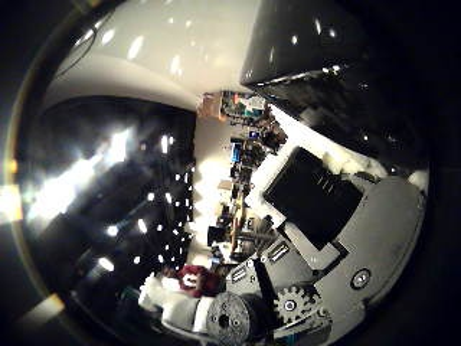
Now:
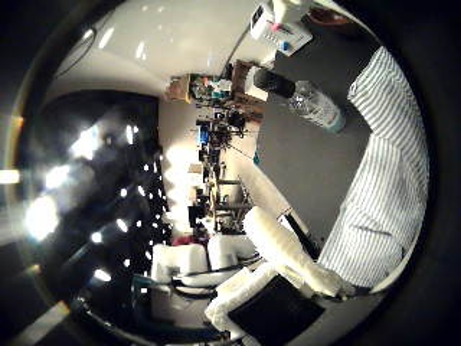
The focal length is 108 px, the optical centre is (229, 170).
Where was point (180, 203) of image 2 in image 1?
[205, 216]
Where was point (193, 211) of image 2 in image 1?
[213, 231]
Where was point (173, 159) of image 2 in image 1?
[205, 172]
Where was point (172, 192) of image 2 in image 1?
[199, 203]
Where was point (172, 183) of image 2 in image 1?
[200, 195]
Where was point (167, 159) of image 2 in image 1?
[199, 172]
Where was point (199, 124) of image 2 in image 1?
[233, 142]
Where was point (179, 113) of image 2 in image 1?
[215, 128]
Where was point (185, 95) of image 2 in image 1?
[218, 112]
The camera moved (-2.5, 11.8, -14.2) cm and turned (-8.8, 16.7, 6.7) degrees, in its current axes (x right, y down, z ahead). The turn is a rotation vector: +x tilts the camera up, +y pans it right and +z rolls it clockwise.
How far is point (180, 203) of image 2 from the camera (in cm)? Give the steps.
Same point in image 1: (205, 216)
Lens distortion: small
With the camera's turn undone = (205, 216) rotated by (8.8, -16.7, -6.7) degrees = (176, 206)
Parallax in x = 176 − 180 = -4 px, too small to triangulate
Estimated depth ≈ 659.6 cm
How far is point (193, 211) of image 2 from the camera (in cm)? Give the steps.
Same point in image 1: (213, 231)
Lens distortion: too large to triangulate
Estimated depth ≈ 211.6 cm
